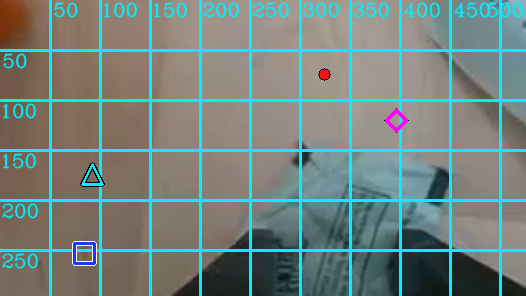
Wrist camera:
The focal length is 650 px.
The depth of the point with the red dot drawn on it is 11.0 centimeters.
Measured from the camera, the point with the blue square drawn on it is 11.0 centimeters away.
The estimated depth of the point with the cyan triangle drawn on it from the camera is 11.2 centimeters.
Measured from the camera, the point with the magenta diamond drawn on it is 10.7 centimeters away.
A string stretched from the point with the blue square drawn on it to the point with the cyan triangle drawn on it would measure 1.4 centimeters.
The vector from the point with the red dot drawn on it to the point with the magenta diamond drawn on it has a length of 1.4 centimeters.
